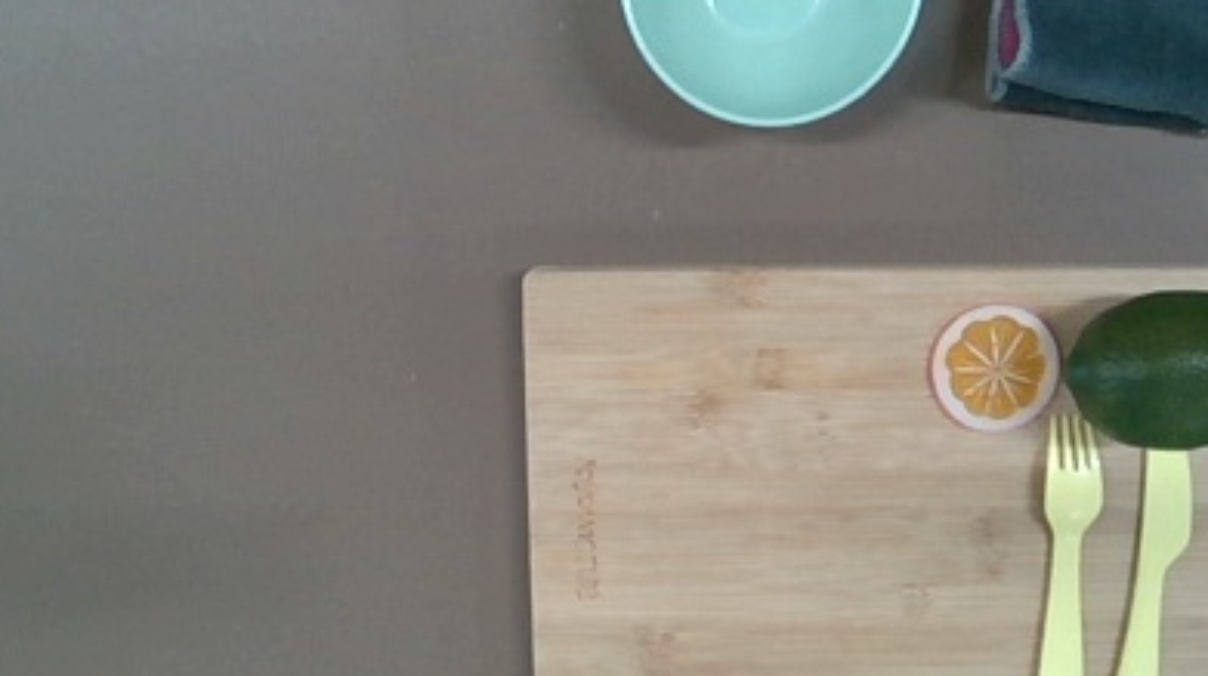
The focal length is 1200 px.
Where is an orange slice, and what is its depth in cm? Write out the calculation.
Location: (993, 368)
Endpoints: (994, 307), (994, 430)
Span in the image = 430 - 307 = 123 px
Real span ≈ 5.6 cm
Distance = focal length * real span / span in the image = 1200 * 5.6 / 123 = 54.6 cm
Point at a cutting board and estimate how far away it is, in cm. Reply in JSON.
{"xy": [786, 563], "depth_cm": 55.6}
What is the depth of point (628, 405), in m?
0.543
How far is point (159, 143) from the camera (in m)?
0.540
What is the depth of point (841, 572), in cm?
55.6
